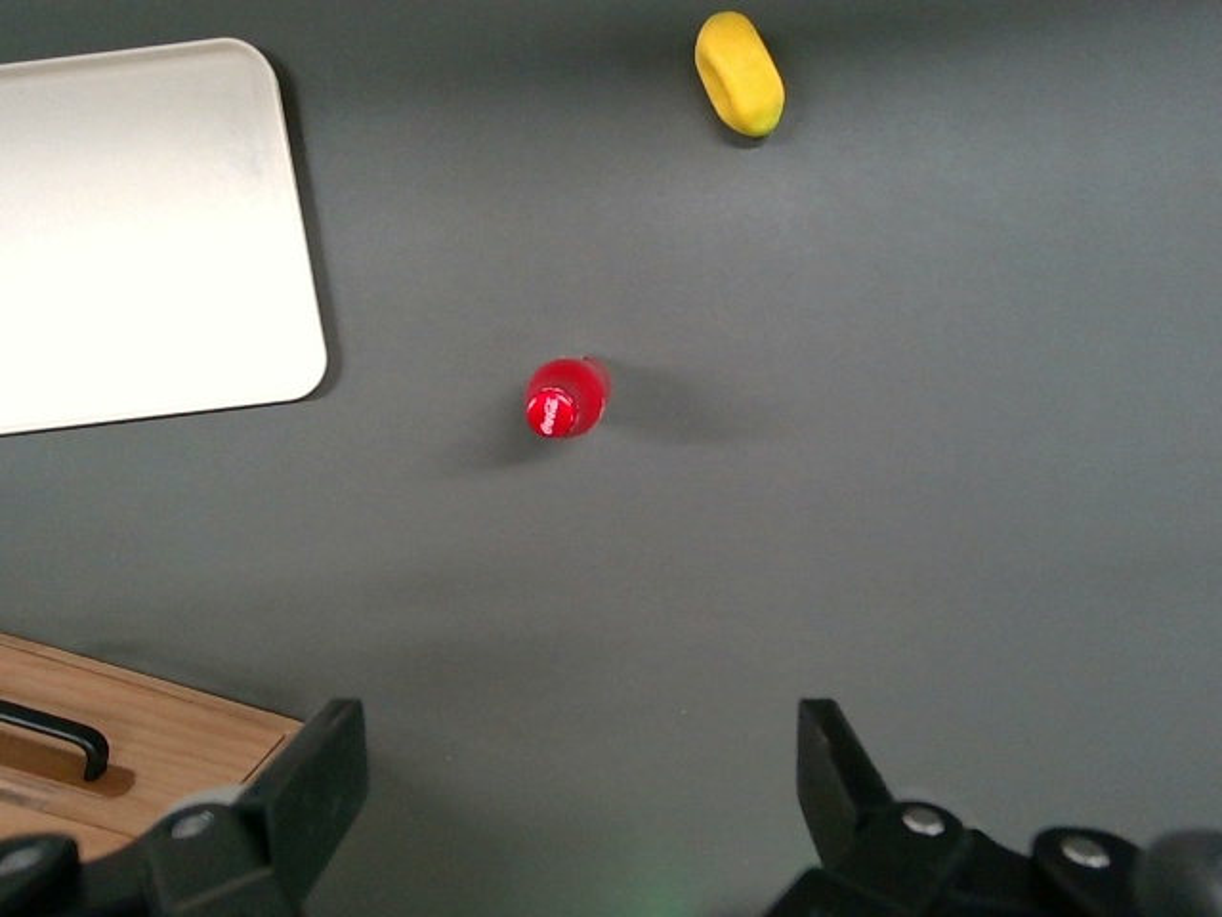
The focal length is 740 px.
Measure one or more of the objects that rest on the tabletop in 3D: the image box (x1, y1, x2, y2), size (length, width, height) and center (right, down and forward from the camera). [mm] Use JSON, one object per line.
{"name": "red bottle", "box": [525, 357, 611, 437], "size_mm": [48, 40, 182], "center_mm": [-25, -46, 502]}
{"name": "yellow mango", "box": [695, 11, 785, 138], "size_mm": [82, 44, 60], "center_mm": [89, -268, 524]}

